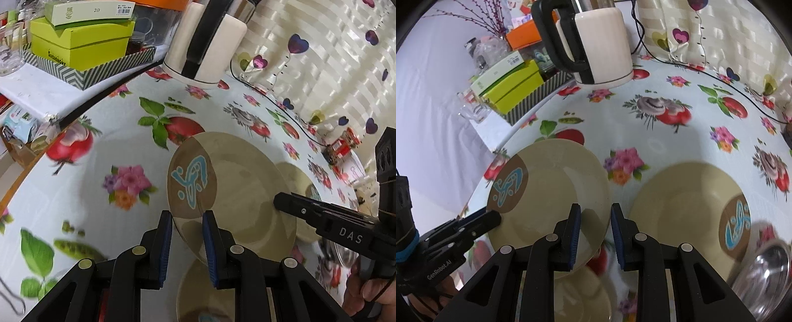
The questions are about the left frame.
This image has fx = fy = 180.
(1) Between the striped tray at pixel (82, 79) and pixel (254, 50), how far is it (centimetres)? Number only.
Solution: 44.2
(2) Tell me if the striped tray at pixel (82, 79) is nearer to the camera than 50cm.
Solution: Yes
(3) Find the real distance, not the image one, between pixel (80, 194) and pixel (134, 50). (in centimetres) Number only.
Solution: 35.2
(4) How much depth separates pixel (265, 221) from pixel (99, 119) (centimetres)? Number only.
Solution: 4.5
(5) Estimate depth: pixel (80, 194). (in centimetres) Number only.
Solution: 14.6
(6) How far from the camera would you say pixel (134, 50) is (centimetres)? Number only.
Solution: 34.0
